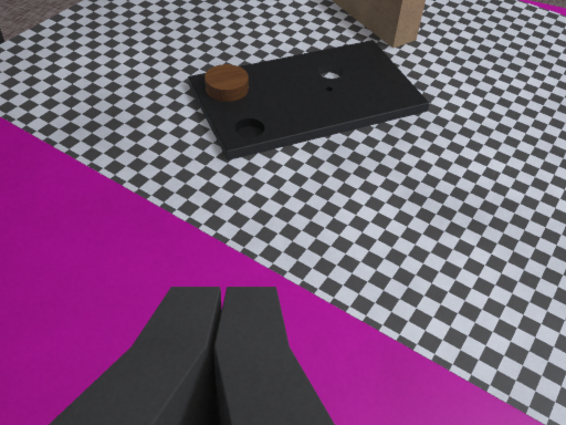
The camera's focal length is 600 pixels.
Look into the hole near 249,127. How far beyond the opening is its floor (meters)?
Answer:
about 0.007 m
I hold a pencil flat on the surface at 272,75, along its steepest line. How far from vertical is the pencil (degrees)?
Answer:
about 90 degrees
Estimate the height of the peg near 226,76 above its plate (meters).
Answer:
about 0.010 m
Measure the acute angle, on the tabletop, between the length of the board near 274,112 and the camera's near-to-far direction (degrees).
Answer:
about 65 degrees
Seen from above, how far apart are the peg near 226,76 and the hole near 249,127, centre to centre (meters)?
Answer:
about 0.046 m
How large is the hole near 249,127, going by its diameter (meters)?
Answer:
about 0.020 m
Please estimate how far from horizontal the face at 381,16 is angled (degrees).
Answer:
about 90 degrees
